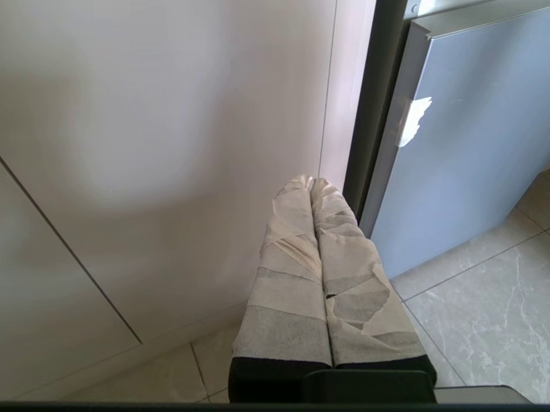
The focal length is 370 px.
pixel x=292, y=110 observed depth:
56 centimeters
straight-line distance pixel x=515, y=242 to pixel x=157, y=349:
112 centimeters
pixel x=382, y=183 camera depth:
70 centimeters
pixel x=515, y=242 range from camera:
119 centimeters
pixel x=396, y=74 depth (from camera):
57 centimeters
